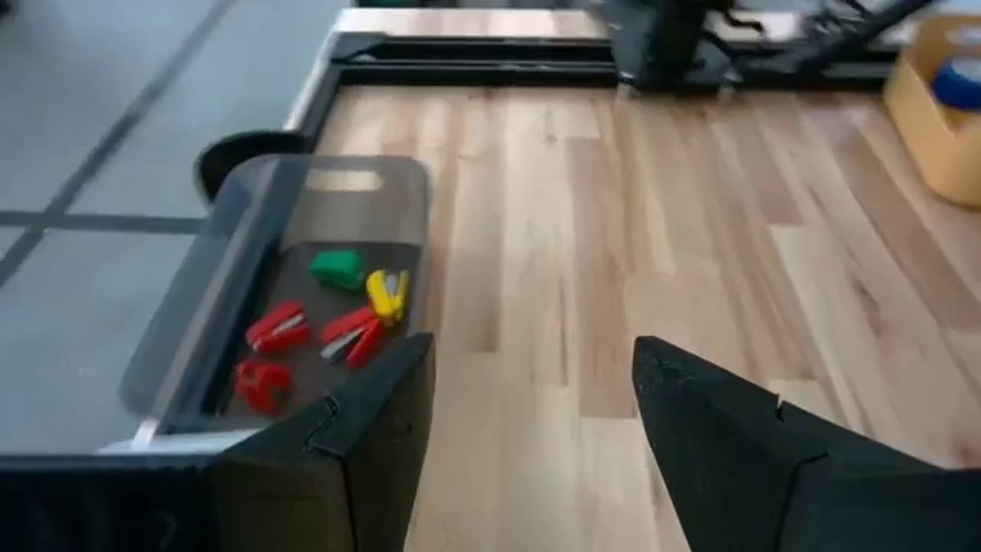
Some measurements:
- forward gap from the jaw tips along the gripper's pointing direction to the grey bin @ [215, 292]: 20.8 cm
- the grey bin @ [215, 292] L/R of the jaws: left
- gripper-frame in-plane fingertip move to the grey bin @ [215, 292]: 19.6 cm to the left, 6.4 cm down
